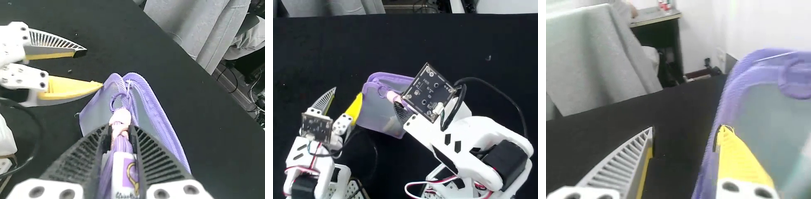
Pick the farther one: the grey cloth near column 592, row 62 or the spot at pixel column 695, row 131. grey cloth near column 592, row 62
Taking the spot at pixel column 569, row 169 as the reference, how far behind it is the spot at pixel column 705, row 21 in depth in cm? 125.2
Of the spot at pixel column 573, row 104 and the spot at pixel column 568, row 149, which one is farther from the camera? spot at pixel column 573, row 104
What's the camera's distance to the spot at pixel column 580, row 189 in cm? 6.6
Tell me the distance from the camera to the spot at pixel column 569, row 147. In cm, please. 41.4
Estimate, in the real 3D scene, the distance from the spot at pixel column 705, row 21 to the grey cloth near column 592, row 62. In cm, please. 129.2
